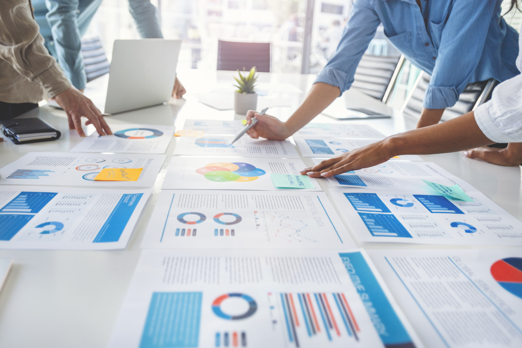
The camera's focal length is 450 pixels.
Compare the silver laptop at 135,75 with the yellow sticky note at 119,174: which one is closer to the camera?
the yellow sticky note
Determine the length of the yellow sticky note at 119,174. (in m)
0.075 metres
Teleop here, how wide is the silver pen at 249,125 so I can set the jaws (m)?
0.010 metres
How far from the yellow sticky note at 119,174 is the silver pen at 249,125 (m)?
0.315 metres
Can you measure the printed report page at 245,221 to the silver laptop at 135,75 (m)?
0.632 metres
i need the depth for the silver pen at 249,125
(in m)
0.959 metres
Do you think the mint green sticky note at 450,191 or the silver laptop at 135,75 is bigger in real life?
the silver laptop
